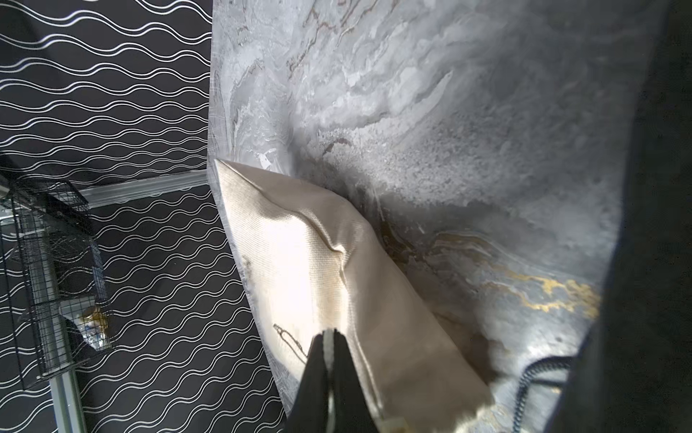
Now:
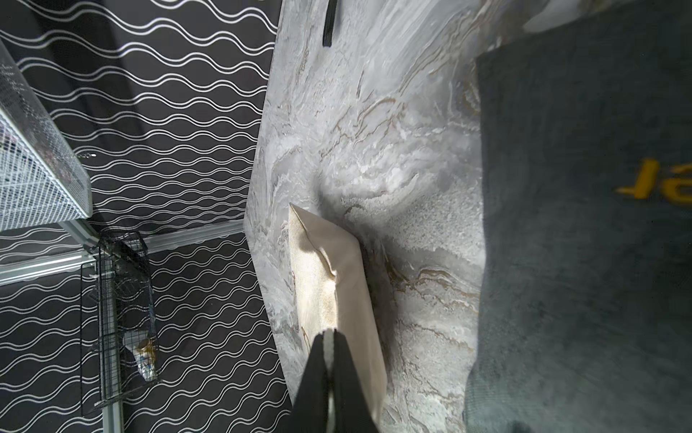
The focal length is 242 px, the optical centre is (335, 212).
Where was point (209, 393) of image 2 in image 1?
[177, 356]
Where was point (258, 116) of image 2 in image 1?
[209, 26]
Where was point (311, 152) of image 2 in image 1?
[277, 66]
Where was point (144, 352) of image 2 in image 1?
[90, 321]
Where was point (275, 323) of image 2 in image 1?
[247, 283]
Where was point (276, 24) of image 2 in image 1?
out of view
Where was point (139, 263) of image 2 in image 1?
[76, 220]
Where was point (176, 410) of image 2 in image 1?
[139, 374]
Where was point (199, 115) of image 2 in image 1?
[121, 16]
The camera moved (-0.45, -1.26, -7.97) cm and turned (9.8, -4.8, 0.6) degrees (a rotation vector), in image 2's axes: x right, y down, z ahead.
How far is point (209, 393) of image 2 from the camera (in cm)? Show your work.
In image 1: (177, 356)
Lens distortion: small, but non-square pixels can throw off triangulation
Estimated depth ≈ 66.9 cm
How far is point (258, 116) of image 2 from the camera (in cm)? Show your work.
In image 1: (209, 26)
Lens distortion: small, but non-square pixels can throw off triangulation
Estimated depth ≈ 55.0 cm
